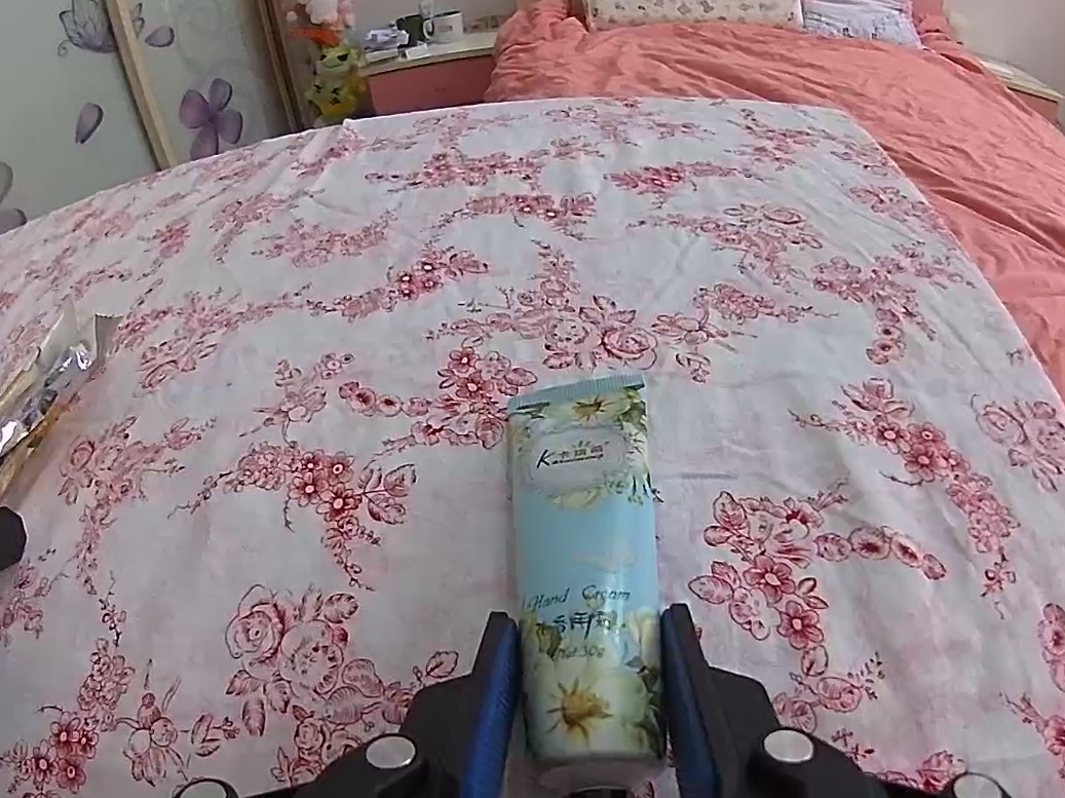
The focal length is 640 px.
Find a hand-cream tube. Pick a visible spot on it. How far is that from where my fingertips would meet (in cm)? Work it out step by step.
Where the fingertips would meet: at (596, 651), depth: about 12.9 cm
Hand-cream tube: at (579, 452), depth: about 14.0 cm
Forward = object depth - fingertip depth = 14.0 - 12.9 = 1.1 cm
Right of the fingertips: about -0.4 cm
Down from the fingertips: about -4.2 cm
Straight-line distance = sqrt(forward^2 + right^2 + down^2) = sqrt(1.1^2 + (-0.4)^2 + (-4.2)^2) = 4.4 cm
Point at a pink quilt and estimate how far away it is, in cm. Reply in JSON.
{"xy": [265, 517], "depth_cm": 15.5}
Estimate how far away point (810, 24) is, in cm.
148.9
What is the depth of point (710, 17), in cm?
147.8
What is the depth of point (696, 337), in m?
0.192
